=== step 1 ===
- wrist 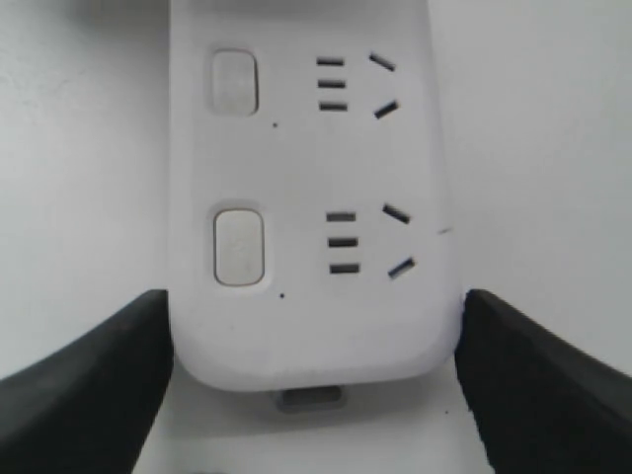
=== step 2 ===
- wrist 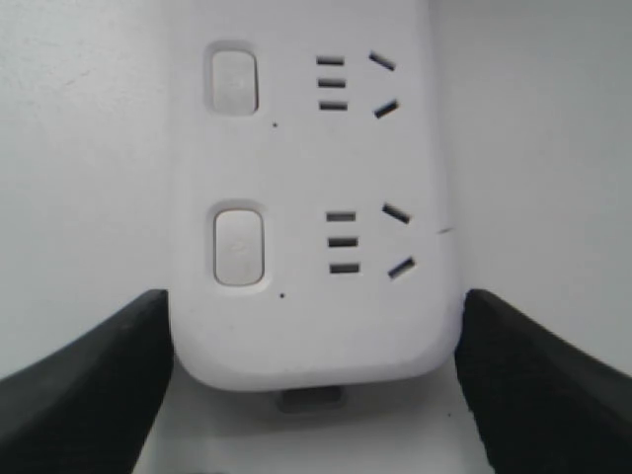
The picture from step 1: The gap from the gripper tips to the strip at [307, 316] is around 0.6 inches.
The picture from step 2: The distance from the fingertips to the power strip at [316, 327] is 0.5 inches.
